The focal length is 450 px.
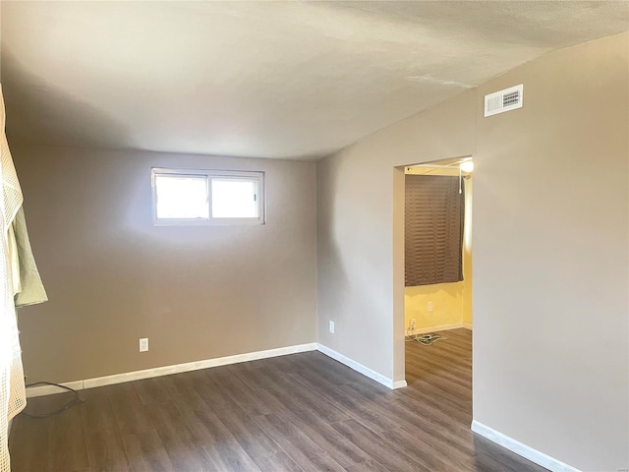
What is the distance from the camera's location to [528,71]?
8.72 feet

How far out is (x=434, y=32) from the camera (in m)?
2.21

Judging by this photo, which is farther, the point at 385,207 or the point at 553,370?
the point at 385,207

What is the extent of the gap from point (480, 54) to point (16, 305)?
277cm

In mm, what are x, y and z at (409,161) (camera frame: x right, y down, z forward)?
(757, -592, 3574)

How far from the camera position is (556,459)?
2.54m

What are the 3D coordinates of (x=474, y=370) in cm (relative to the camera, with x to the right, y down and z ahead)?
(110, 92, 307)

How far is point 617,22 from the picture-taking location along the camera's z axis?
6.84ft

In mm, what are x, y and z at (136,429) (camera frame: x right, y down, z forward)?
(-1244, 1347, 3123)

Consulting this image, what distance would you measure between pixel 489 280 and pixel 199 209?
276 centimetres

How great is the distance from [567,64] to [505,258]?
1156 millimetres

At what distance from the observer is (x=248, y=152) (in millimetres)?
4324

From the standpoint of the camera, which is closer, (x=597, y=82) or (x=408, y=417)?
(x=597, y=82)

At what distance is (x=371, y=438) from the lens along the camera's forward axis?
2975 mm

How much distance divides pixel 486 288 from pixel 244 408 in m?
2.01

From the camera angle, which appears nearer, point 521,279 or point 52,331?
point 521,279

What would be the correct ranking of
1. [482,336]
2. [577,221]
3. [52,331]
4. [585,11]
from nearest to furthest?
[585,11] → [577,221] → [482,336] → [52,331]

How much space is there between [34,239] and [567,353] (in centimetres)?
392

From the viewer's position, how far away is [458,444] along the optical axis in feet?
9.41

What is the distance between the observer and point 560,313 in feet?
8.27

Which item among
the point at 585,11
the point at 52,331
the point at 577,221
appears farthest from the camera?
the point at 52,331

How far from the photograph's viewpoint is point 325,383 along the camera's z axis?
13.1 ft

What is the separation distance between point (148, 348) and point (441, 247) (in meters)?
3.61
